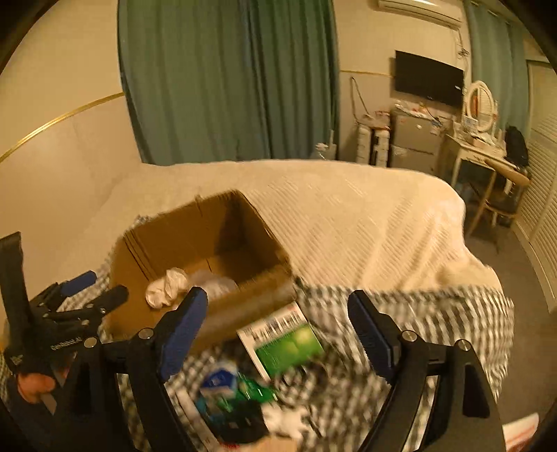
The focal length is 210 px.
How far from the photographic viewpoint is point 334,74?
1533mm

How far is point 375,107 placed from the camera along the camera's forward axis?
5.265 feet

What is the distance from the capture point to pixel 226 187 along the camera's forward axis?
62.1 centimetres

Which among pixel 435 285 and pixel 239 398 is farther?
pixel 435 285

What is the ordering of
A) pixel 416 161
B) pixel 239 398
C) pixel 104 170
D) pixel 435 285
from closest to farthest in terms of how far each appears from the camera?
pixel 239 398 → pixel 435 285 → pixel 104 170 → pixel 416 161

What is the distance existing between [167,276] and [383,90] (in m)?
2.130

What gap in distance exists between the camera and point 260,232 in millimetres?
341

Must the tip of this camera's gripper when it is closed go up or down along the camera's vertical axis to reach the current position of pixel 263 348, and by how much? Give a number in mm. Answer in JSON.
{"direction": "down", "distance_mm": 114}

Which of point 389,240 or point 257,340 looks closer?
point 257,340

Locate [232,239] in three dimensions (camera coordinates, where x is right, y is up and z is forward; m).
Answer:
(-0.100, -0.013, 0.459)

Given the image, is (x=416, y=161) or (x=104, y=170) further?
(x=416, y=161)

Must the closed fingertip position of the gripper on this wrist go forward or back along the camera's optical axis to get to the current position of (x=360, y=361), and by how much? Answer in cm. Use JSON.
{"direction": "forward", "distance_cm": 11.7}

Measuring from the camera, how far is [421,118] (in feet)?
4.122

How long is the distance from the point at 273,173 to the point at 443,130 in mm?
1943

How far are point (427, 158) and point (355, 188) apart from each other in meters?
1.518

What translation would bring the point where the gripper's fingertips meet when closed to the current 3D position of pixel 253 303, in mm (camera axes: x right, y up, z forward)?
(-33, -54, 133)

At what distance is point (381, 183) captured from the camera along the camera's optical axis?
1.743ft

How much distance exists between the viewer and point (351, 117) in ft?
5.804

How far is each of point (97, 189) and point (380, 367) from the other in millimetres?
1111

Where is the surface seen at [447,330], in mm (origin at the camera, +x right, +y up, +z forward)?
(252, -145, 219)

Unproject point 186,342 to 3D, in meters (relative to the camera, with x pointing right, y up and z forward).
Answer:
(-0.040, -0.048, 0.078)

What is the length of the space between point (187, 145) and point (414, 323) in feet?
5.158

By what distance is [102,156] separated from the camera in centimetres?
70.6

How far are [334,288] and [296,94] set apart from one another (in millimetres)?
2030

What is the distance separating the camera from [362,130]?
149.7 centimetres

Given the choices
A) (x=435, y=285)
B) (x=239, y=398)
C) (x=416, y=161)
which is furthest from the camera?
(x=416, y=161)

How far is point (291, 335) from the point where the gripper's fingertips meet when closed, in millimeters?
164
